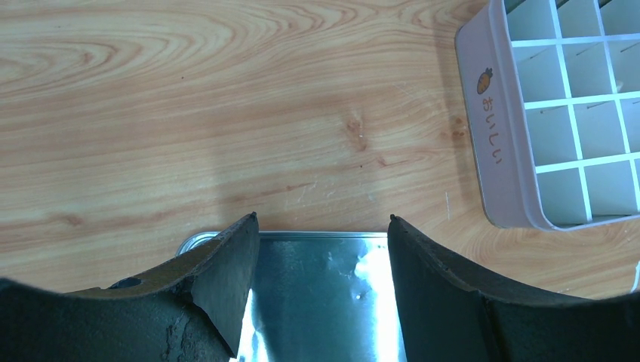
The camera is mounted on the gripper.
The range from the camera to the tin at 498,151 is 24.7 cm.
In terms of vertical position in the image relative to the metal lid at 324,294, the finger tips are further up.
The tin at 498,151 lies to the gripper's right.
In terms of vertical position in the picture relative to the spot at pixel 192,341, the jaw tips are further up.
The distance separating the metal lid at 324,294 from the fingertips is 11.1 cm.
